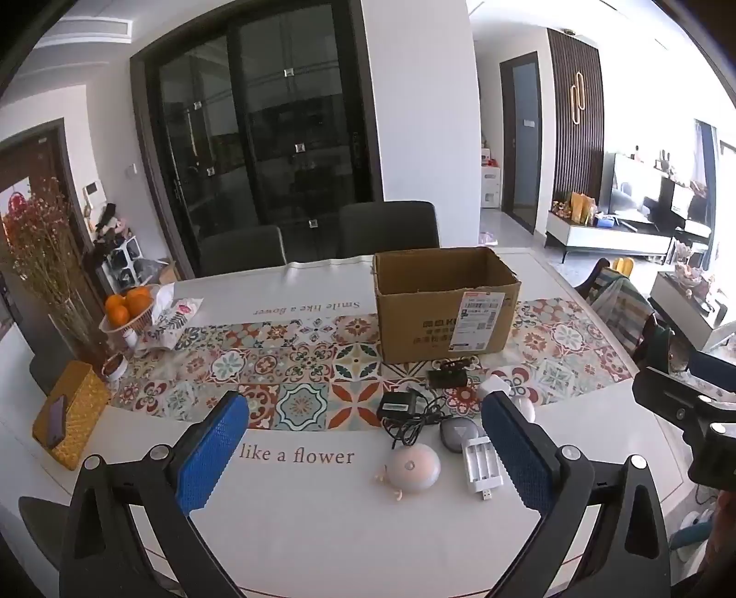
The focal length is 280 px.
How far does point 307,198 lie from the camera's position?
166.2 cm

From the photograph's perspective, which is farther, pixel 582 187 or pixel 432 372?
pixel 582 187

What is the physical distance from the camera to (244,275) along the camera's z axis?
878 mm

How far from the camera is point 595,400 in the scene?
36.3 cm

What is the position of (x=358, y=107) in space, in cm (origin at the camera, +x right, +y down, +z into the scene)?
(-3.7, -115.4, 128.5)

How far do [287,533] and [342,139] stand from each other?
5.734 ft

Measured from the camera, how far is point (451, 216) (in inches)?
63.81

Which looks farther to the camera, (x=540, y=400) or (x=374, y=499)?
(x=540, y=400)

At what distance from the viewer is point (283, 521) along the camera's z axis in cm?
29.1

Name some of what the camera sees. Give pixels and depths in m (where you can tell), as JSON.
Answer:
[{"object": "white table", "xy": [322, 529], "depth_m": 0.283}, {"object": "snack bag", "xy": [168, 320], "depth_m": 0.611}, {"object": "white battery charger", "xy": [479, 465], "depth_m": 0.314}, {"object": "open cardboard box", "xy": [444, 306], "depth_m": 0.425}, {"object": "pink round gadget", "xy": [412, 469], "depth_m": 0.315}, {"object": "yellow woven box", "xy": [69, 414]}]

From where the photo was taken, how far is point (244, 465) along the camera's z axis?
363 millimetres

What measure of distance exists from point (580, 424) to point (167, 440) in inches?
28.60

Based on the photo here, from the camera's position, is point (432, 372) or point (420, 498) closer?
point (420, 498)

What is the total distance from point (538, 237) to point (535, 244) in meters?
0.12

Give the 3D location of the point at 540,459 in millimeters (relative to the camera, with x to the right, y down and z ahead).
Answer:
(51, 43, 63)

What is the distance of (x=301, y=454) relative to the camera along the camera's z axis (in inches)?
14.94

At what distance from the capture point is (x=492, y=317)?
43.9 centimetres

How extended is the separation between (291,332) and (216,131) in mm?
1641
